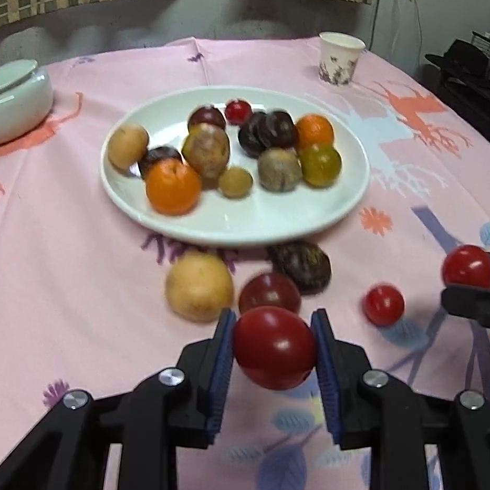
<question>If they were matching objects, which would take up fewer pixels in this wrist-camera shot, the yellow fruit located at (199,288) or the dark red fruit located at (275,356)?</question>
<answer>The yellow fruit</answer>
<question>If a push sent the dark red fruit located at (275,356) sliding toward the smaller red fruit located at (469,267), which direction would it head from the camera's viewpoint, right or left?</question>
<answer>Right</answer>
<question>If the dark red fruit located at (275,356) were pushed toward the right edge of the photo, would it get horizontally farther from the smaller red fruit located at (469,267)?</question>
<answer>No</answer>
